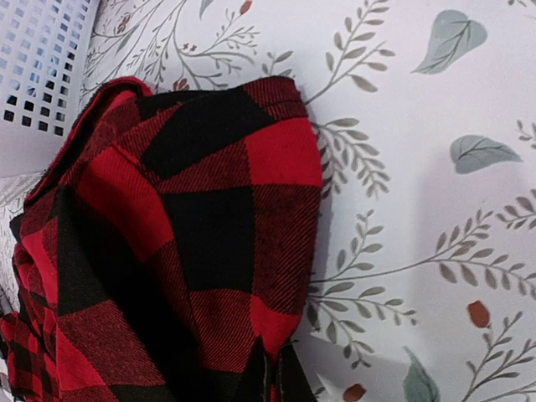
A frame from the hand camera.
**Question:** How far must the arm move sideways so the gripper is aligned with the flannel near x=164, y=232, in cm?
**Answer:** left: 3.9

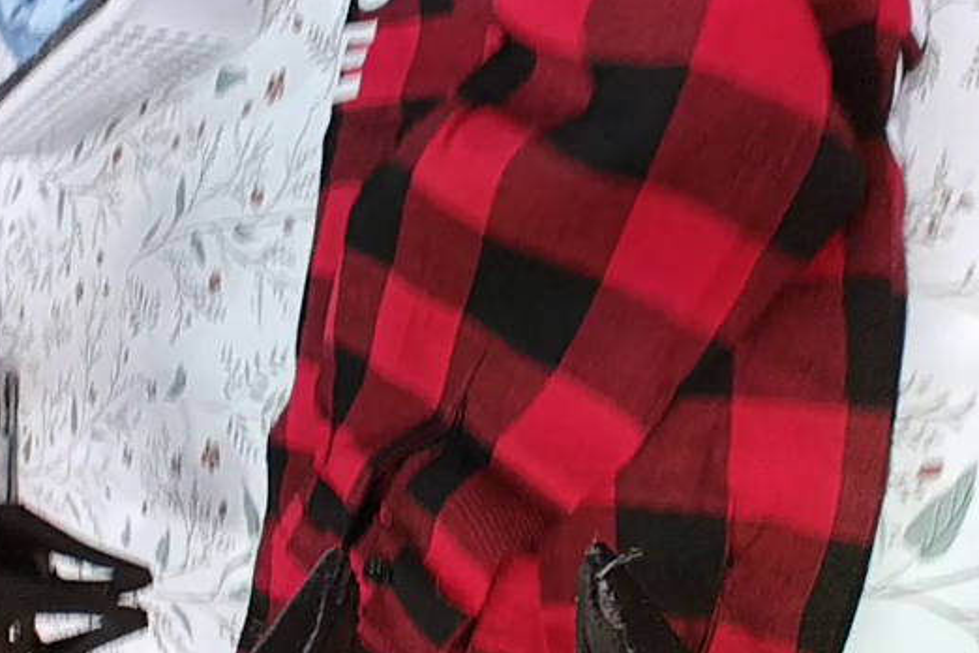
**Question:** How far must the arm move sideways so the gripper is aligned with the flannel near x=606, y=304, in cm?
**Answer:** right: 4.6

